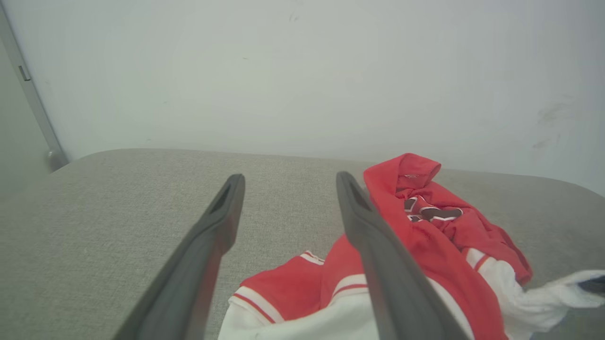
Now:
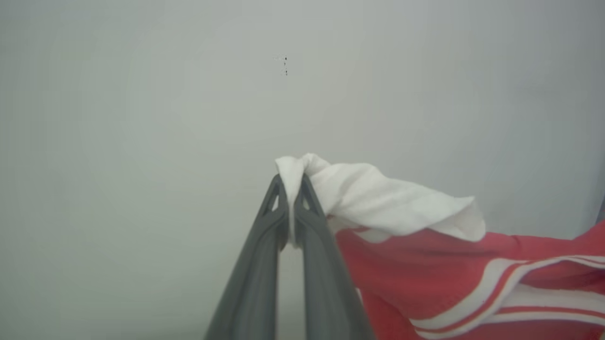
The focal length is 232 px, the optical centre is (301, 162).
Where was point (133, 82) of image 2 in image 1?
out of view
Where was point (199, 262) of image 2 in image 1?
[231, 91]
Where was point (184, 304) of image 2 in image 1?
[216, 130]
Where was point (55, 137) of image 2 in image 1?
out of view
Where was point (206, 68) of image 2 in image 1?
out of view
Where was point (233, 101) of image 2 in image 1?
out of view
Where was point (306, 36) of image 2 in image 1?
out of view
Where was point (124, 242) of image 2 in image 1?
[166, 60]
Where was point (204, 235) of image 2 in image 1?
[238, 63]
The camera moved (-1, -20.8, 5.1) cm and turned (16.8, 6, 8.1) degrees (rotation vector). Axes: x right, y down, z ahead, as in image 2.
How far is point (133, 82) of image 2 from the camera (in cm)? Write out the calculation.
In image 1: out of view, so can't triangulate
Depth by eye ~ 44.5 cm
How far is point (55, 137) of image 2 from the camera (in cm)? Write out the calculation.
In image 1: out of view, so can't triangulate
Depth by eye ~ 43.8 cm
